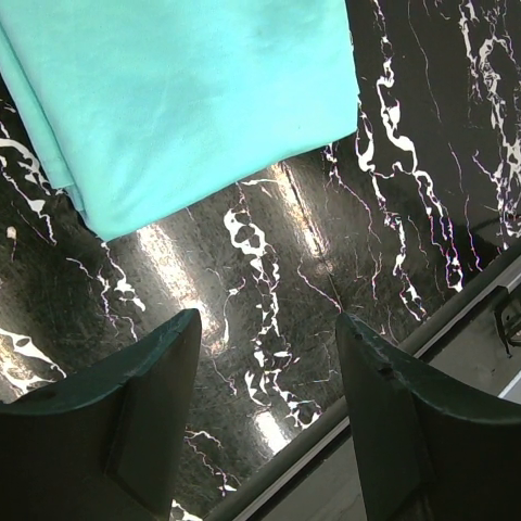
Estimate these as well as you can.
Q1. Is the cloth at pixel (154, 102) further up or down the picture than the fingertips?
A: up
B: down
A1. A

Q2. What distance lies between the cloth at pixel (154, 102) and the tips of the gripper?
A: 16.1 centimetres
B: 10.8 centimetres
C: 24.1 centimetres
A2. A

